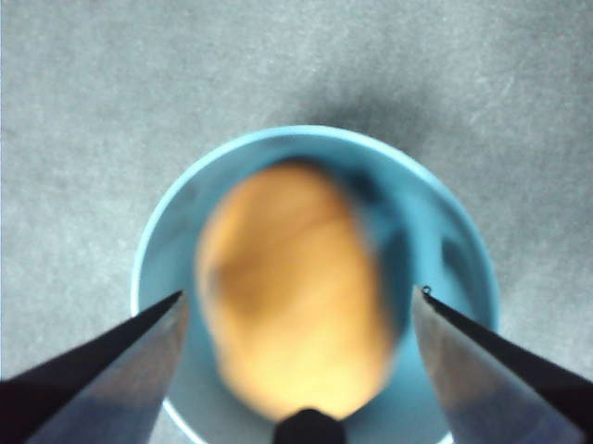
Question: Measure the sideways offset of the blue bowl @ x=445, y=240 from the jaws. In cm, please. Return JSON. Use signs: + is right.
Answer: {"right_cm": 4.9}

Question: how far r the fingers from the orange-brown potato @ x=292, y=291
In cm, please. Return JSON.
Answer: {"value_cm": 0.5}

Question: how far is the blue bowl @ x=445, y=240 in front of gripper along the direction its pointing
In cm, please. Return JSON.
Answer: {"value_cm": 1.6}

